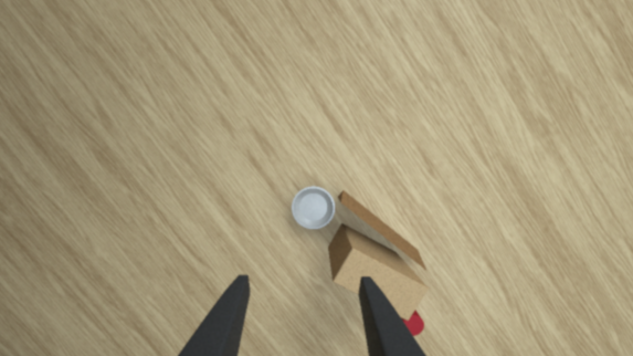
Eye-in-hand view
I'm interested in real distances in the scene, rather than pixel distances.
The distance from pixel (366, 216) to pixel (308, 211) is 0.074m.
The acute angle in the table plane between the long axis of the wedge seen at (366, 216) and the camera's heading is 50 degrees.
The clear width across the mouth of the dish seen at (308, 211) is 0.050m.
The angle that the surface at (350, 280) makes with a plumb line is 90 degrees.
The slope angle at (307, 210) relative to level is 1 degree.
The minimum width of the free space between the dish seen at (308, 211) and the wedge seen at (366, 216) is 0.006m.
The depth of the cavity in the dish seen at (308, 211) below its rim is 0.007m.
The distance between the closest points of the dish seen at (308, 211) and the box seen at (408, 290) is 0.015m.
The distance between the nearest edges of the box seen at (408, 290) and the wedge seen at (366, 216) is 0.008m.
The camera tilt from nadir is 3 degrees.
